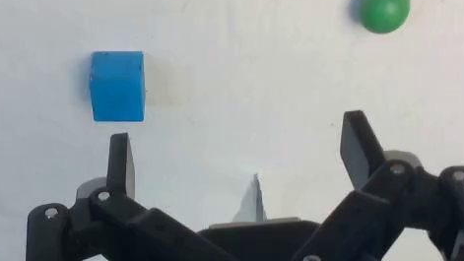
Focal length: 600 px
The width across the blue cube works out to 5.2 cm.
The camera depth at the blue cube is 55.7 cm.
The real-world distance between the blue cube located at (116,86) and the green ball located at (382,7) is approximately 24.2 cm.
